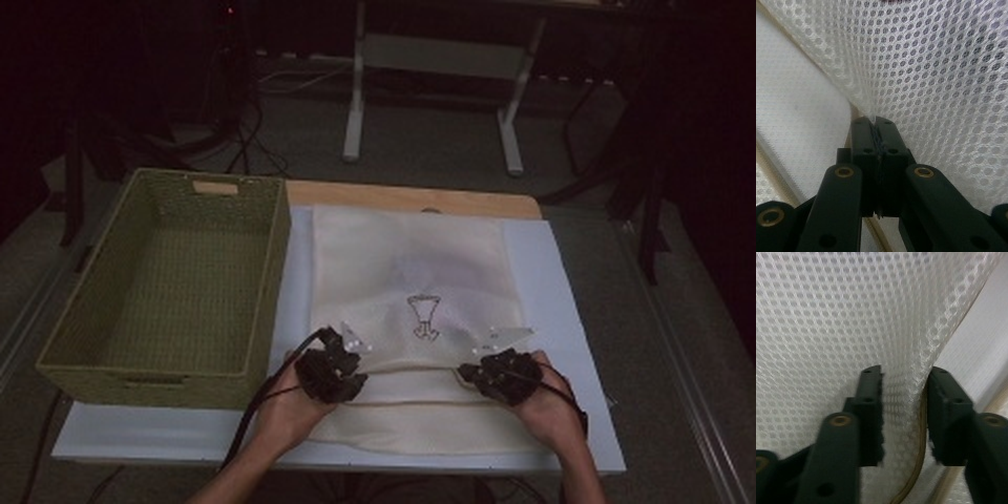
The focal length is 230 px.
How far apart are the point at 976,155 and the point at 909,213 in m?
0.05

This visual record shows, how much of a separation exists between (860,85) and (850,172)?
0.06 m

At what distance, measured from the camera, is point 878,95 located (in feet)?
0.43

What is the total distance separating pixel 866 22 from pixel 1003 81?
75 mm

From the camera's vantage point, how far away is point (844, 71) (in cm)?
11.8

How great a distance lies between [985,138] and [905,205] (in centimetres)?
5.5

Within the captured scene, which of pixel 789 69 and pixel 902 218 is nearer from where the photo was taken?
pixel 902 218

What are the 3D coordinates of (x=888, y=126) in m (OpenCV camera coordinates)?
(0.002, 0.000, 0.097)

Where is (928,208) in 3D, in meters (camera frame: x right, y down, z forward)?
(0.012, 0.021, 0.060)

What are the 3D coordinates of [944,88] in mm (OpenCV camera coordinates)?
(32, -20, 126)

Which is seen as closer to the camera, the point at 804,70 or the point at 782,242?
the point at 782,242

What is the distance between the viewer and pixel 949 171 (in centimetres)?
11.5

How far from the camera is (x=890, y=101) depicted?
0.13 metres

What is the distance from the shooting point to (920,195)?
2.55 inches

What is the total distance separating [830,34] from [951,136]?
80mm

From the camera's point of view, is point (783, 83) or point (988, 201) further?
point (783, 83)

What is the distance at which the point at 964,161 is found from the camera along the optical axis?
113mm

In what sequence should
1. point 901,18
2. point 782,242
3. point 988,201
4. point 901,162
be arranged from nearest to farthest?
point 782,242, point 901,162, point 988,201, point 901,18

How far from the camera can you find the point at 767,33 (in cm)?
15.0

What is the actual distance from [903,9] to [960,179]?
9.7 centimetres

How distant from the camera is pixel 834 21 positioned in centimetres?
11.6

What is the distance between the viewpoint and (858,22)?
125 millimetres

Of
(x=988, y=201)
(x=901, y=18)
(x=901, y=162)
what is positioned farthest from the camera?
(x=901, y=18)
